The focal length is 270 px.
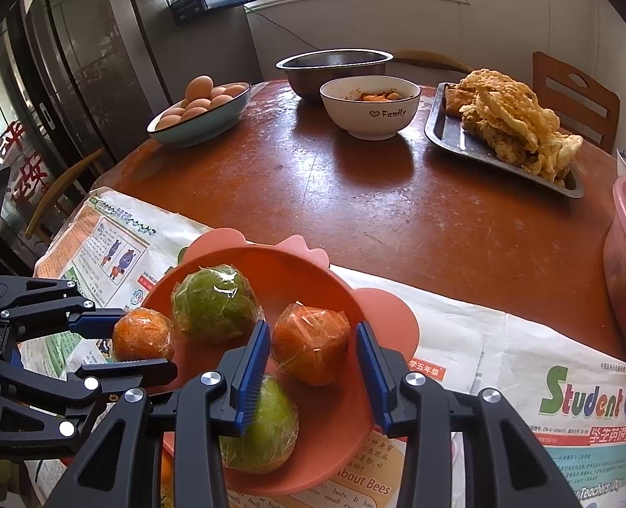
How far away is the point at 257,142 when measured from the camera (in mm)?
317

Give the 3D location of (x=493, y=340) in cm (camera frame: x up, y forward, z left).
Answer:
(-5.1, 12.5, -10.8)

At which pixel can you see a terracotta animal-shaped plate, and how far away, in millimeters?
(358, 307), 129 millimeters

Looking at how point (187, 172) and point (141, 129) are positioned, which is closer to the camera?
point (187, 172)

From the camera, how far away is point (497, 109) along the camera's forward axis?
207mm

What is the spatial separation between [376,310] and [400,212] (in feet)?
0.345

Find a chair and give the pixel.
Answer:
(574, 101)

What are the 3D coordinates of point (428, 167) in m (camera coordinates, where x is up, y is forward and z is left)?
(0.087, 0.236, -0.114)

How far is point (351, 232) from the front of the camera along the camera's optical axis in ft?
0.648

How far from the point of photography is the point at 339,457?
0.284ft

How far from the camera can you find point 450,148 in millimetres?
223

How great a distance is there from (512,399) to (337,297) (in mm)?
122

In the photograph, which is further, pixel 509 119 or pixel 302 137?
pixel 302 137

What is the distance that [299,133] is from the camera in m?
0.315

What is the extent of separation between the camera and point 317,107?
0.368 metres

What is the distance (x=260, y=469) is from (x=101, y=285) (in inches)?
9.27

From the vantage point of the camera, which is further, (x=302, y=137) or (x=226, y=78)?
(x=226, y=78)

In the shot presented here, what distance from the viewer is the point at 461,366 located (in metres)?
0.121

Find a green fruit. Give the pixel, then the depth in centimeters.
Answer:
(214, 301), 12.9 centimeters

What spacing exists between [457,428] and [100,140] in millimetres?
1321
